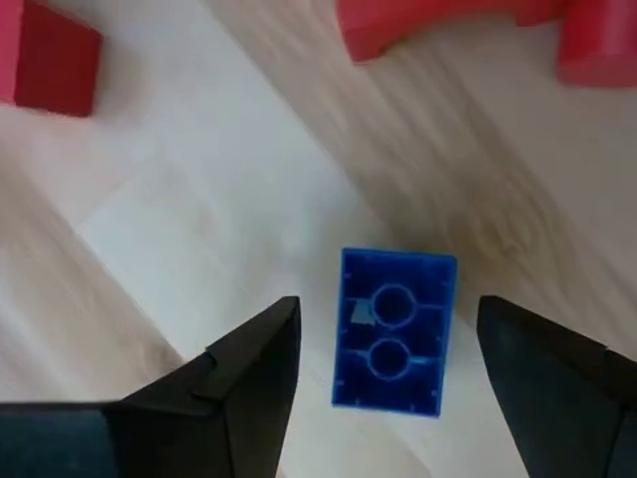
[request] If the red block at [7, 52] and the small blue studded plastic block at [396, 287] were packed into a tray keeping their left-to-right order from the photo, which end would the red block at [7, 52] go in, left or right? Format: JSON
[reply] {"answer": "left"}
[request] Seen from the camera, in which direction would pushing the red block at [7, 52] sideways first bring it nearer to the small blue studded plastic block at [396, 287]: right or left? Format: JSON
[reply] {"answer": "right"}
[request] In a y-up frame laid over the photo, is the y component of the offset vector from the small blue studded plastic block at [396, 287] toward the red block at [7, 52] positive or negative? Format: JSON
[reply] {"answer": "positive"}
